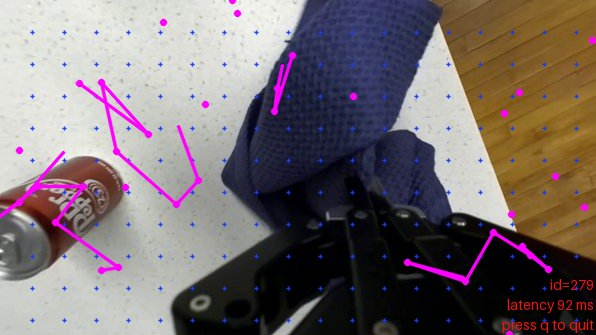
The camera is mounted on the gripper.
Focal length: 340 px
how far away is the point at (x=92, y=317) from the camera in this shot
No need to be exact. 360 mm
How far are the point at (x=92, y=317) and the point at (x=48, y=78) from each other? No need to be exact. 245 mm
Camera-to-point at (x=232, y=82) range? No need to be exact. 291 mm
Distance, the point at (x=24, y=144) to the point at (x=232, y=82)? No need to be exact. 192 mm
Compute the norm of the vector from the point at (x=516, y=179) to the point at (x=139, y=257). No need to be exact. 1256 mm
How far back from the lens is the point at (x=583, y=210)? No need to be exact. 1243 mm
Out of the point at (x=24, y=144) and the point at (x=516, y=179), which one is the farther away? The point at (x=516, y=179)
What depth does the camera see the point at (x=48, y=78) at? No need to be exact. 284 mm
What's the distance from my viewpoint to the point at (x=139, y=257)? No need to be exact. 340 mm
